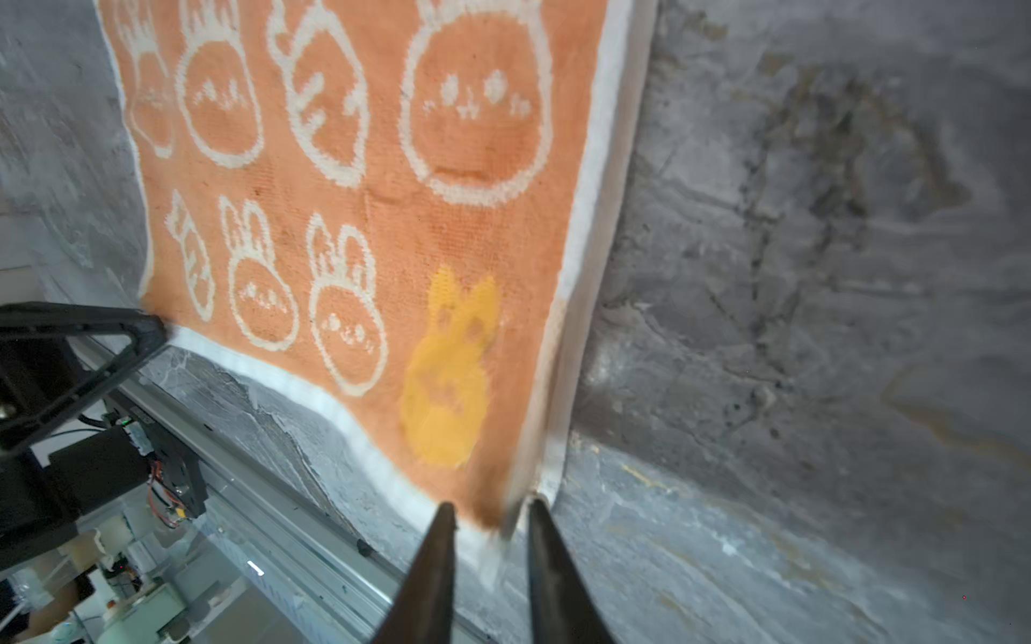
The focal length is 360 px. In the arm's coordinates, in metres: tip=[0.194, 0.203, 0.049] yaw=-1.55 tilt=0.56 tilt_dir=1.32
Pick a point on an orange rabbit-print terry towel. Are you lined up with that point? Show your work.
Orange rabbit-print terry towel: pixel (374, 159)
Where the gripper would land: (526, 465)
Gap right in the image ≈ -0.054 m
Gap up in the image ≈ 0.086 m
Image right, in the arm's axes = (cos(yaw), sin(yaw)) = (cos(-1.55), sin(-1.55)) = (0.021, -1.000)
Image up, in the arm's axes = (-sin(yaw), cos(yaw)) = (1.000, 0.021)
Move = gap right × image right + gap up × image up = -0.054 × (0.021, -1.000) + 0.086 × (1.000, 0.021) = (0.085, 0.056) m
New position = tip + move = (0.194, 0.203) + (0.085, 0.056) = (0.279, 0.259) m
Length of the move = √(0.085² + 0.056²) = 0.102 m
Lined up (within 0.02 m)? 0.102 ≥ 0.02, so no
